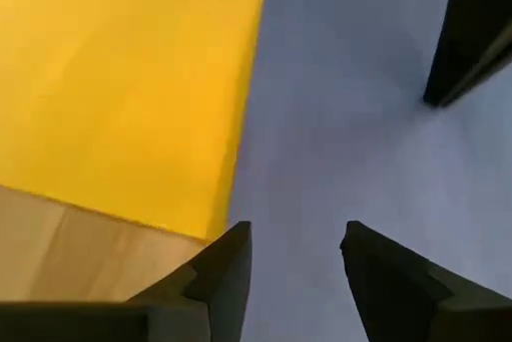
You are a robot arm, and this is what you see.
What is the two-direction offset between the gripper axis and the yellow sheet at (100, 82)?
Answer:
Left: 9 cm; up: 5 cm.
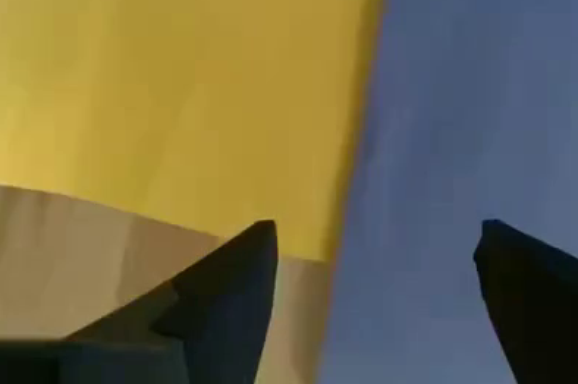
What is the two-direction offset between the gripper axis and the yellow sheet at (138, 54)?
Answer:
Left: 7 cm; up: 4 cm.
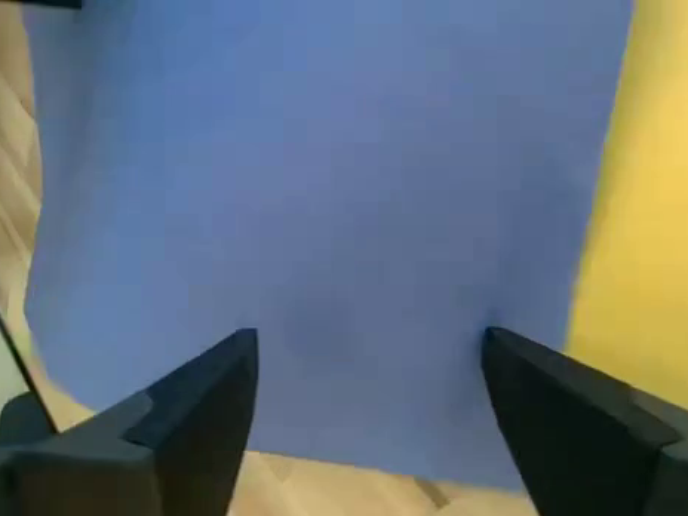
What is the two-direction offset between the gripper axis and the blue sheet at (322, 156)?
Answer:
Left: 1 cm; up: 4 cm.
